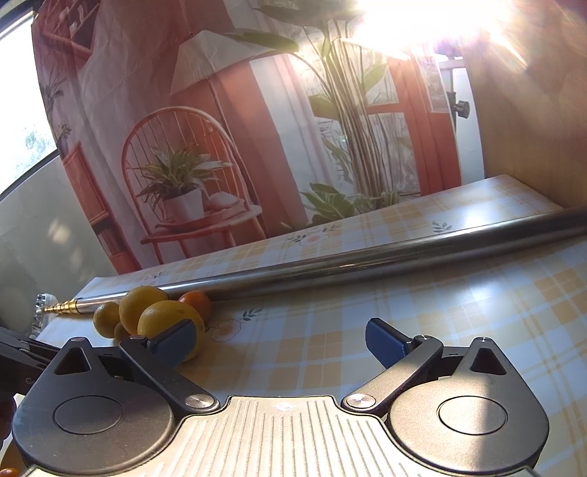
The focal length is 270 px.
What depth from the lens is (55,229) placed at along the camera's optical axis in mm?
1000

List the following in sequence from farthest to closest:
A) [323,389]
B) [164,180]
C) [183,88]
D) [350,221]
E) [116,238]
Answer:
[116,238]
[164,180]
[183,88]
[350,221]
[323,389]

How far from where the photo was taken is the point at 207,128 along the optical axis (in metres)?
0.603

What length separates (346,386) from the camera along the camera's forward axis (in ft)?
0.500

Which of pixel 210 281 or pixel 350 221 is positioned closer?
pixel 210 281

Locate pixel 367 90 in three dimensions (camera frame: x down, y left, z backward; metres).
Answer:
(-0.338, -0.174, -0.465)

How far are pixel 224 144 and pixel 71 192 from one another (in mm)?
933

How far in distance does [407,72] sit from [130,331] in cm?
63.6

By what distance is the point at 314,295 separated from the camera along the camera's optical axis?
0.243m

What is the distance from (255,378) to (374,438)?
0.512ft

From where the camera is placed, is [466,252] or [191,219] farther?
[191,219]

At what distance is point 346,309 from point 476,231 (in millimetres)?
131

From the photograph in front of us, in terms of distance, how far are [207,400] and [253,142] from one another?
62.7 cm

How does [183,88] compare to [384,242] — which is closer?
[384,242]

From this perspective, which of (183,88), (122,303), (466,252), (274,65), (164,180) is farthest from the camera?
(164,180)

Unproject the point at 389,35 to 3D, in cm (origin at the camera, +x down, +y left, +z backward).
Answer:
(-44.4, -21.6, -38.4)

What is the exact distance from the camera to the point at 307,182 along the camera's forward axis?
624mm

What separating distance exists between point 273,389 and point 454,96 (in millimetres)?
826

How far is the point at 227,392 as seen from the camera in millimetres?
180

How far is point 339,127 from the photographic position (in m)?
0.528

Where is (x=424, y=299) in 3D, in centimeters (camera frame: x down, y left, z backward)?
(3.3, -10.8, -18.6)

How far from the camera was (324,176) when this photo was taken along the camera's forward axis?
603 millimetres

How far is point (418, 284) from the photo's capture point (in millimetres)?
202
